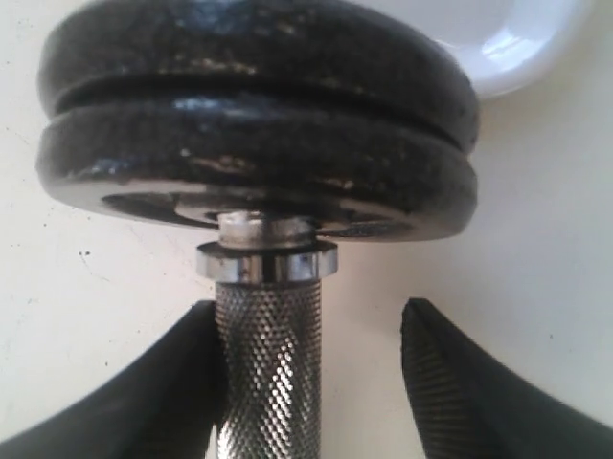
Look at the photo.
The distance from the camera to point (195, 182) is 0.066 m.
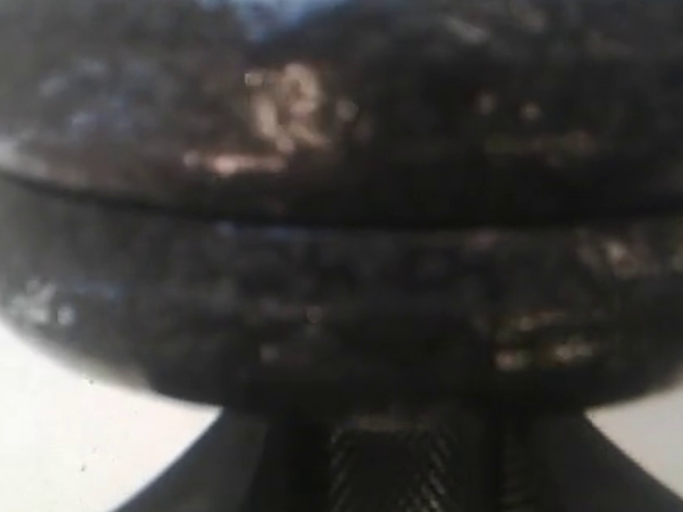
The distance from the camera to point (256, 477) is 0.080 m.
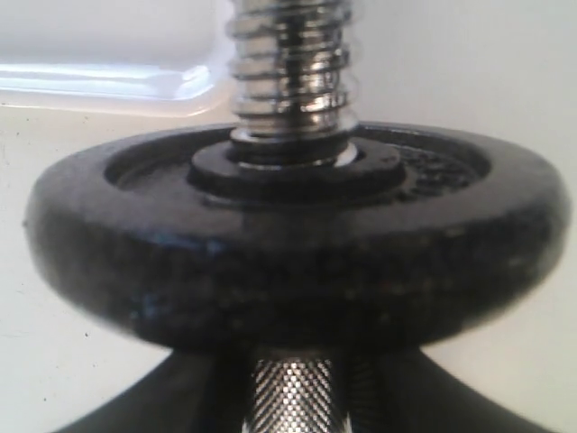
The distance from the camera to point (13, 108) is 0.181 m.
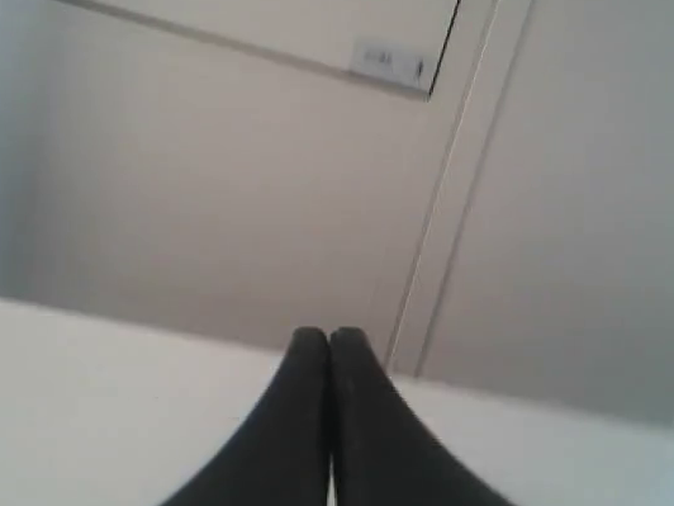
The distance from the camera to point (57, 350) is 0.642 m.
